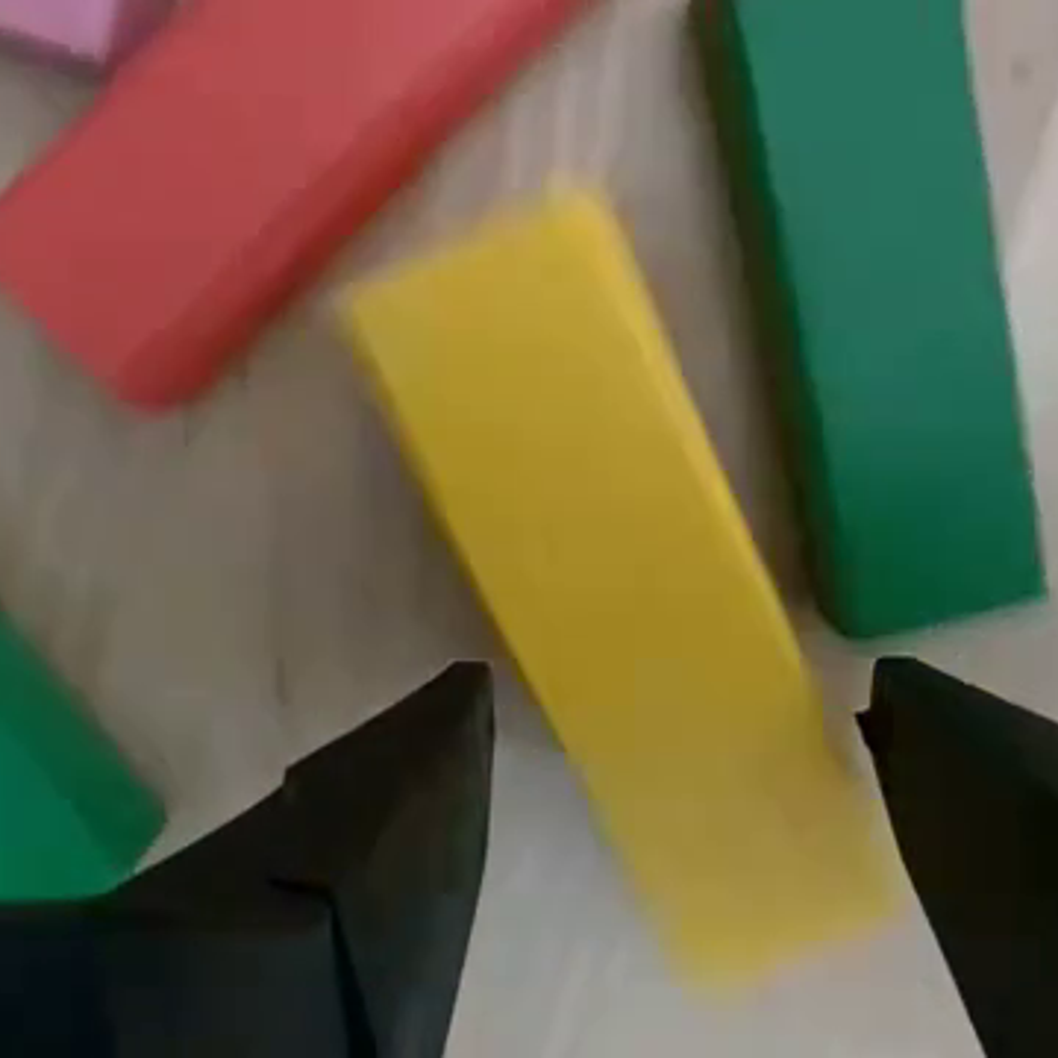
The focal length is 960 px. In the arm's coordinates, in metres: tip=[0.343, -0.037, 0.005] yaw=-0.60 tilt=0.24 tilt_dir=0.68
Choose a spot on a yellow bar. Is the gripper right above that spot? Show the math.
Yellow bar: pixel (601, 556)
Spot straight below the gripper: (680, 695)
Error right in the image: about -0.010 m
Error up in the image: about 0.018 m
Image right, in the arm's axes = (cos(yaw), sin(yaw)) = (cos(-0.60), sin(-0.60)) = (0.825, -0.565)
Image up, in the arm's axes = (-sin(yaw), cos(yaw)) = (0.565, 0.825)
Move = error right * image right + error up * image up = -0.010 * (0.825, -0.565) + 0.018 * (0.565, 0.825) = (0.002, 0.020) m
Goal = tip + move = (0.343, -0.037) + (0.002, 0.020) = (0.345, -0.017) m
Length of the move = sqrt(0.002^2 + 0.020^2) = 0.02010 m
Lined up (within 0.02 m)? 0.02010 >= 0.02, so no
